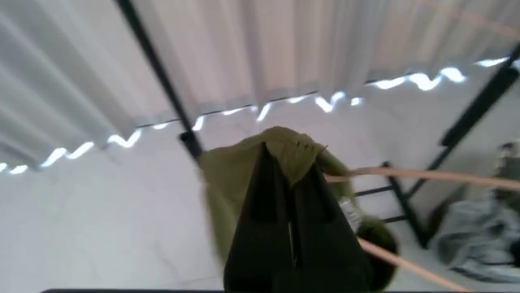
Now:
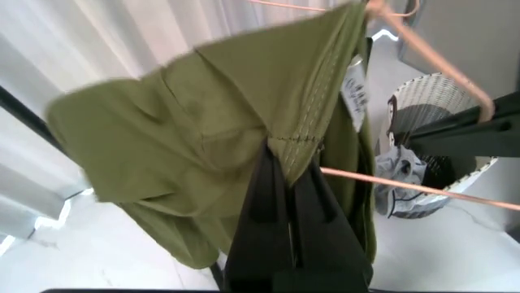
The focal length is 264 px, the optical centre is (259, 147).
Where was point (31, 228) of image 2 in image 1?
[105, 141]
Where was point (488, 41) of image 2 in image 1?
out of view
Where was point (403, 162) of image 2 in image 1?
[497, 221]
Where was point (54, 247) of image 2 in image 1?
[117, 163]
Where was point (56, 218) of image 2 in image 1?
[126, 139]
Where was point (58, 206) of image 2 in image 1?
[130, 130]
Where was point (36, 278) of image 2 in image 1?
[100, 185]
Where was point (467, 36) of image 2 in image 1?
out of view
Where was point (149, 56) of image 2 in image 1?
[254, 19]
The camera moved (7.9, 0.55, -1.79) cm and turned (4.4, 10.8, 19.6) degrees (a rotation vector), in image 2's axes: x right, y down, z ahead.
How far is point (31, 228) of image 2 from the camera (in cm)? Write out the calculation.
Match in image 1: (105, 141)
Lens distortion: too large to triangulate
Depth by eye: about 134.9 cm
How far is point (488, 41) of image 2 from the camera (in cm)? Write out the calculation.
Match in image 1: out of view, so can't triangulate
Depth by eye: about 126.7 cm
